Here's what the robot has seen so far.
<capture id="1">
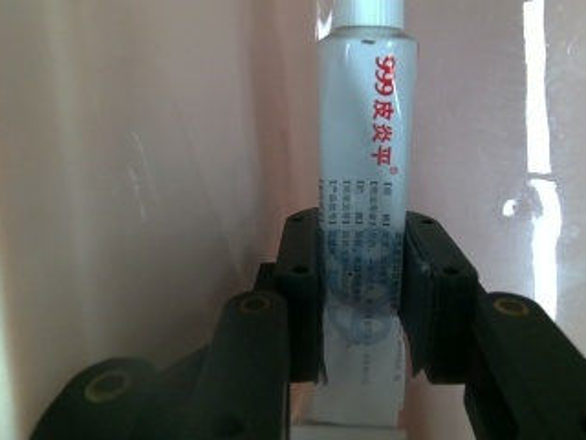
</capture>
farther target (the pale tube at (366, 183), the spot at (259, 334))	The pale tube at (366, 183).
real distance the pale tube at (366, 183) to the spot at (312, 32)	4.0 inches.
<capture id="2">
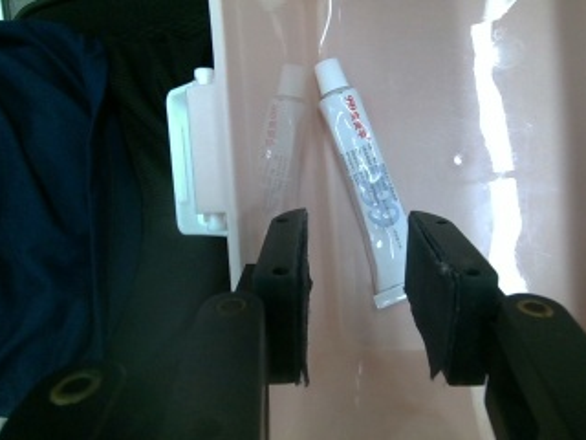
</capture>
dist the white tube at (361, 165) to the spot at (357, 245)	1.8 inches.
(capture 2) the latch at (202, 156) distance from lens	4.0 inches.
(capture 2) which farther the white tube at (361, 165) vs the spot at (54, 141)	The spot at (54, 141).
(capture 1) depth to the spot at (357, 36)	3.2 inches.
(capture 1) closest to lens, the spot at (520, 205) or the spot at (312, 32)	The spot at (520, 205).
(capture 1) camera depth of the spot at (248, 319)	2.7 inches.
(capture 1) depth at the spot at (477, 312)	2.8 inches.
